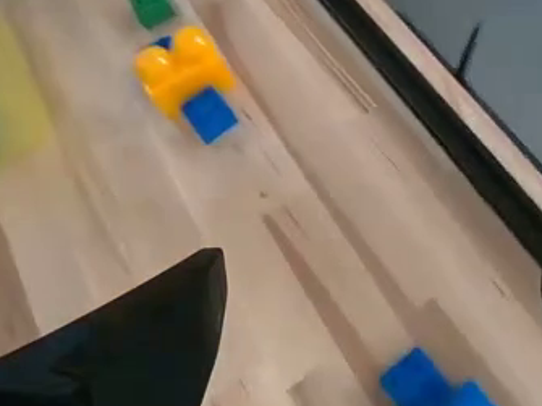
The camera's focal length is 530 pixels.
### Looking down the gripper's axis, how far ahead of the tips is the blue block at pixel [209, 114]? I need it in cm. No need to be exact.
31

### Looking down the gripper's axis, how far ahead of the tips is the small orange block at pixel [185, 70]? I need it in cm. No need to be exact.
31

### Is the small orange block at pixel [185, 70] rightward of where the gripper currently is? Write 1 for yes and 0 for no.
0

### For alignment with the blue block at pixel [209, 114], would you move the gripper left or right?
left

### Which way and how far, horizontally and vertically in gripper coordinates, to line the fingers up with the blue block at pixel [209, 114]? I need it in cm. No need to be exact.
11 left, 4 down

